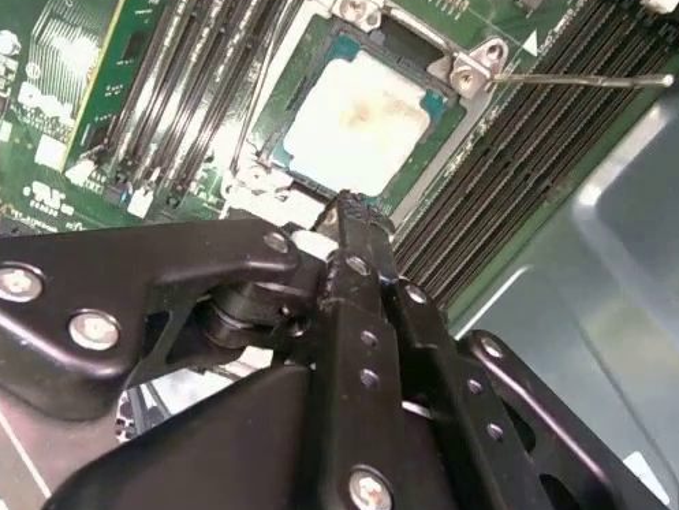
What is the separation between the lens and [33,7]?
177 millimetres

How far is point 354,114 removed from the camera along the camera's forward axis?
0.193 meters

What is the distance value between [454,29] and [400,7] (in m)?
0.020

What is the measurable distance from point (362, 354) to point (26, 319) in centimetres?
4.8

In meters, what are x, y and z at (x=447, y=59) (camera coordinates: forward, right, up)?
(0.190, 0.037, 0.068)

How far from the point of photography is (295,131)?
7.71 inches

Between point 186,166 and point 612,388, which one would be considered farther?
point 186,166

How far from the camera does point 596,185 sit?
0.713 feet

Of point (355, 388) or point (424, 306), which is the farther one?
point (424, 306)

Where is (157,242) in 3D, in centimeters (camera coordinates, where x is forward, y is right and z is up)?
(9.2, -3.1, 0.2)

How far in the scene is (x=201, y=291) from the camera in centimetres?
9.7

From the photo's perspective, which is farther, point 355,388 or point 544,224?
point 544,224

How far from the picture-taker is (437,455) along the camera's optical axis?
8.5cm

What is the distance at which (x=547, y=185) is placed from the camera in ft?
0.706

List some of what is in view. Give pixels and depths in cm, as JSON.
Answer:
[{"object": "cpu", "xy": [358, 127], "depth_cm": 19.5}, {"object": "thin locking lever rod", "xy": [577, 77], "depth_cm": 19.3}]

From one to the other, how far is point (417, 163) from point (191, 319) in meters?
0.128

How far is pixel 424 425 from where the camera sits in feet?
0.296

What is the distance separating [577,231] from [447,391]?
0.145m
